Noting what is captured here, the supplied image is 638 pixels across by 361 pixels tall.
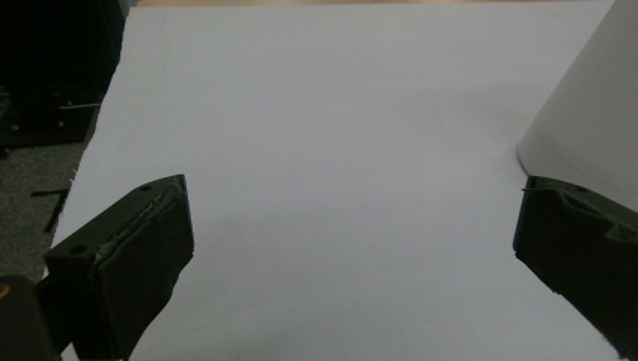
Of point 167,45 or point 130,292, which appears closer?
point 130,292

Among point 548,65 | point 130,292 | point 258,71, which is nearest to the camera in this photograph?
point 130,292

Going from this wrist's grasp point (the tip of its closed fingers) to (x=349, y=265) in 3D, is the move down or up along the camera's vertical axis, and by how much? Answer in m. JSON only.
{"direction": "down", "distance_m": 0.033}

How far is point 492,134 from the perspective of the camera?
23.4 cm

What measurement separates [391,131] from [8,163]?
4.716 ft

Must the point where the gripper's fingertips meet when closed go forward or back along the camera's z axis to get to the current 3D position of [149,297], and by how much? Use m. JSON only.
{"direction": "back", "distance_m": 0.042}

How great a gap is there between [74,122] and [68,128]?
34 millimetres

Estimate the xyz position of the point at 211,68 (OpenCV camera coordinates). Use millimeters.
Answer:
(-89, -93, 270)

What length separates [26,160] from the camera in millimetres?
1137

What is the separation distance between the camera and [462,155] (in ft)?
0.708

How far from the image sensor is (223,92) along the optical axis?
246mm

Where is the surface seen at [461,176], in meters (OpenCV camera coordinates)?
(0.088, -0.003, 0.202)

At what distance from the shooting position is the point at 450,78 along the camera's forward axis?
28.6cm

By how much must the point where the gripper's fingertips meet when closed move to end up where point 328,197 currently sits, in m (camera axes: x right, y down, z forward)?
(-0.004, 0.002, 0.070)

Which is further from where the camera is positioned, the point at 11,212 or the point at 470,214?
the point at 11,212

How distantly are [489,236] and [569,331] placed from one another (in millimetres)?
51

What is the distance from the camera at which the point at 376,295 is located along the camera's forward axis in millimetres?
146

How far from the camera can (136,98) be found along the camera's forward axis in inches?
9.22

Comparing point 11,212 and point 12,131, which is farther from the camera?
point 12,131

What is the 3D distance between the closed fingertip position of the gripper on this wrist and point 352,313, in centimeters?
5.7

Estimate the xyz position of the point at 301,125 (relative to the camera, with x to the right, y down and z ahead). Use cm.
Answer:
(-1.2, -3.8, 22.5)

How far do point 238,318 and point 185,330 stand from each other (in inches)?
0.83

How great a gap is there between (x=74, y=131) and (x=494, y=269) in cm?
145.0

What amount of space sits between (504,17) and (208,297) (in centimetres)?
47.1

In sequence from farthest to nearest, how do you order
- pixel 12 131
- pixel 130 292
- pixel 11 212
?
pixel 12 131 → pixel 11 212 → pixel 130 292

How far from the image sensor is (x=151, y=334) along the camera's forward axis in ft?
0.424

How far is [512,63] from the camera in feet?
1.041
